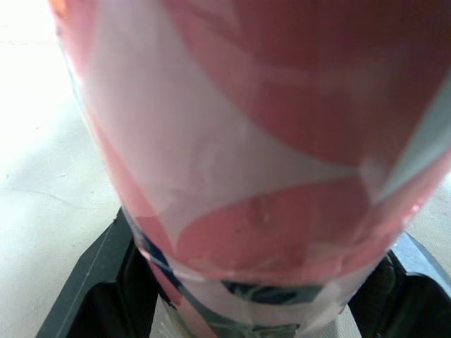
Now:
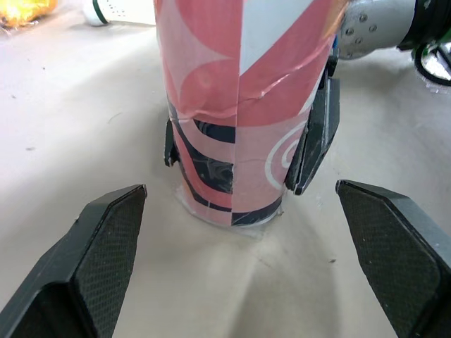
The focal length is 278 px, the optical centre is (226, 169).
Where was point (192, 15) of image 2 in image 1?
moved
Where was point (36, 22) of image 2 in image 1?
out of view
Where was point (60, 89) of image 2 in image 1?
out of view
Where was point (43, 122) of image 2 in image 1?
out of view
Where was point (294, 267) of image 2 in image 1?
out of view
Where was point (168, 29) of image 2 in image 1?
moved
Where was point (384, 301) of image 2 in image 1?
on the gripper
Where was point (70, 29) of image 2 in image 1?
out of view
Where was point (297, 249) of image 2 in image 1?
out of view
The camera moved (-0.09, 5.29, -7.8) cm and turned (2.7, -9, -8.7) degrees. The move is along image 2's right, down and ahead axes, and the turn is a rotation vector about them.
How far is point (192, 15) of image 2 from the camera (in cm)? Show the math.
Same point in image 1: it moved, so can't triangulate
Depth by eye ≈ 6.5 cm
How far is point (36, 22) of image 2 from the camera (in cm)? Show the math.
Same point in image 1: out of view, so can't triangulate
Depth by eye ≈ 35.2 cm
